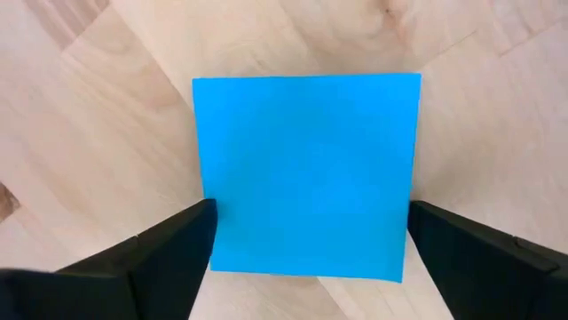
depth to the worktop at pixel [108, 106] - 0.110 m
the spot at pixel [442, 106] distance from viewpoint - 0.092 m
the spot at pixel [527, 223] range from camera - 0.099 m
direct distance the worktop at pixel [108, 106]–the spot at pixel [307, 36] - 0.080 m
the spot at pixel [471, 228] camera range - 0.078 m
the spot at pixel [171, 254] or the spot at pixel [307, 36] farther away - The spot at pixel [307, 36]
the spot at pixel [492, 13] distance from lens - 0.082 m
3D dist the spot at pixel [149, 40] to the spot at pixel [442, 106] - 0.103 m
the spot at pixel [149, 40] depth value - 0.101 m
